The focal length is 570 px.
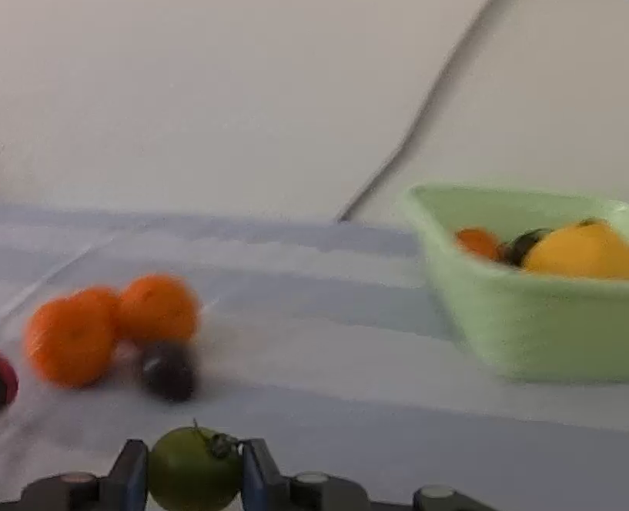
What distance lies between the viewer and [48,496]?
8.0 cm

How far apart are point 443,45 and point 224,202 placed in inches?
8.93

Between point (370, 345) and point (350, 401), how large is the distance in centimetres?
4.8

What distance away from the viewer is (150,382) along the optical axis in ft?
0.70

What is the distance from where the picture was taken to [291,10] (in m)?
0.42

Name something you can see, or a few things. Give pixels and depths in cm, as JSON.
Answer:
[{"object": "small green fruit", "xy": [192, 471], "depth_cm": 12.3}, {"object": "light green basin", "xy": [583, 317], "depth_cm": 21.2}, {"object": "large yellow fruit", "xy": [583, 252], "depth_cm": 23.6}]

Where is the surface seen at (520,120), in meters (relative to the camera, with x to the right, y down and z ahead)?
(0.163, -0.106, 0.420)

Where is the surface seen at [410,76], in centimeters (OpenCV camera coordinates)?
(7.8, -13.7, 42.5)

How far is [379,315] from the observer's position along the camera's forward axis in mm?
298

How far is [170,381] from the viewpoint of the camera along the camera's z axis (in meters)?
0.21

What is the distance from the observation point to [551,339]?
22.0 cm

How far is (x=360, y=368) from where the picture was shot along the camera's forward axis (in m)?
0.25

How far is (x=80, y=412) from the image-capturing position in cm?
20.6

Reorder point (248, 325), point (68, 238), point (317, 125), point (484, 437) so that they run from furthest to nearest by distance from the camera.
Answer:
point (317, 125) → point (68, 238) → point (248, 325) → point (484, 437)

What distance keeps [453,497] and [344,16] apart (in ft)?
1.29

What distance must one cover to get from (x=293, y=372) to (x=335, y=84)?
0.885ft

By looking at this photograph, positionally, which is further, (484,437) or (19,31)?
(19,31)

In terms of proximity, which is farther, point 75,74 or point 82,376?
point 75,74
